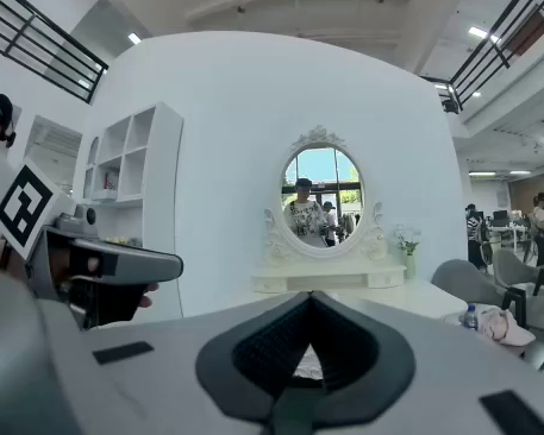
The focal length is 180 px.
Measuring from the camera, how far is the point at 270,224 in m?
0.958

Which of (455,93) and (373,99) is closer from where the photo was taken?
(373,99)

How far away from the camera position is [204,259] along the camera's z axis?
3.585ft

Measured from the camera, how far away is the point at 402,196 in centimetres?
79.7

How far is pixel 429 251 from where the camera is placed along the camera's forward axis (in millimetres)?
767

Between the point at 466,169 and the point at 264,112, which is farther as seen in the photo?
the point at 466,169

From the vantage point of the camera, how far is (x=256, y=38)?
99.9 cm

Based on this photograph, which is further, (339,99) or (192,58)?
(192,58)

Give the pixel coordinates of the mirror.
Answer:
(320, 184)

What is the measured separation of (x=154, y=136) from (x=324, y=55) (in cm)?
120.3

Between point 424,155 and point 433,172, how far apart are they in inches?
4.72

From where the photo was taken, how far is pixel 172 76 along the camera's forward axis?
1.190 m

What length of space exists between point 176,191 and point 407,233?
1.349 metres

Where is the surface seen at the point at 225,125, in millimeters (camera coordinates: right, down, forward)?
(-308, -567, 1049)

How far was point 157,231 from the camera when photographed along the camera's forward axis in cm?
106.3

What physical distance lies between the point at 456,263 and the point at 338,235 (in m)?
0.760

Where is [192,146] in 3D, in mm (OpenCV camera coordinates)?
(-536, -449, 1113)

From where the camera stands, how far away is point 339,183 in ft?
2.935
